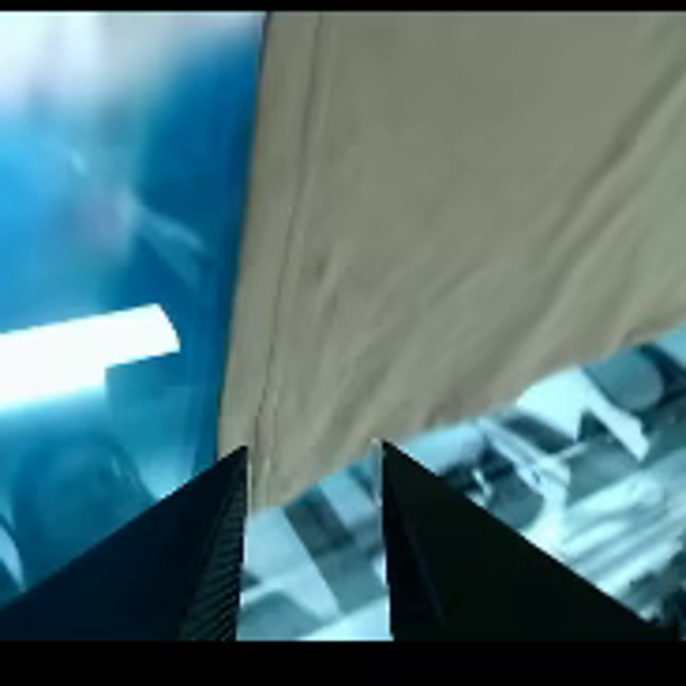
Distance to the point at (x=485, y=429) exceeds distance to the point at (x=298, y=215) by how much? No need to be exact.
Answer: 16 centimeters
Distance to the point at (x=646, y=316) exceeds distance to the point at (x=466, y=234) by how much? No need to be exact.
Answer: 13 centimeters
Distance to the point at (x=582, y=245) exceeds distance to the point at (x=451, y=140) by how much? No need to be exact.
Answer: 9 centimeters
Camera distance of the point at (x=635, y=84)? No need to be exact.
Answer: 33 centimeters
